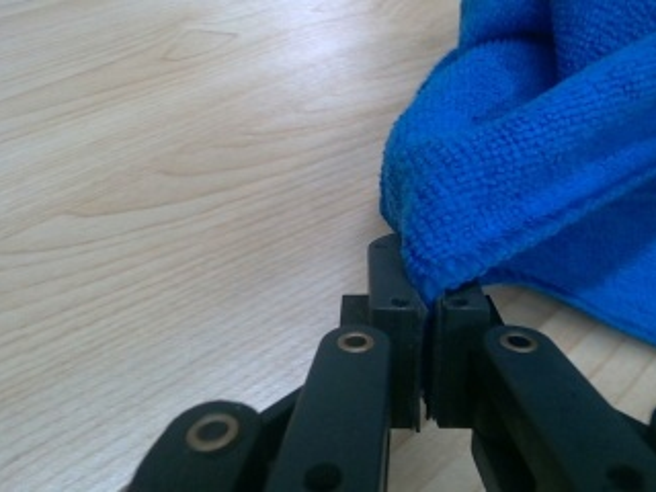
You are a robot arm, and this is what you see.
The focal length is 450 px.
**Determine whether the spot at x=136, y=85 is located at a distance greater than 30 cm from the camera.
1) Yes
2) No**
2

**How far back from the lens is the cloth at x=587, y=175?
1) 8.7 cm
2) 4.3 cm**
1

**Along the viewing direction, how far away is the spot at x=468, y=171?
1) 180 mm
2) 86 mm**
2

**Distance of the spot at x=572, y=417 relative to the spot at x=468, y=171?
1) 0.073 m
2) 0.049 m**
2

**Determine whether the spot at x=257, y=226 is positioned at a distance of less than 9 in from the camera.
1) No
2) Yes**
2

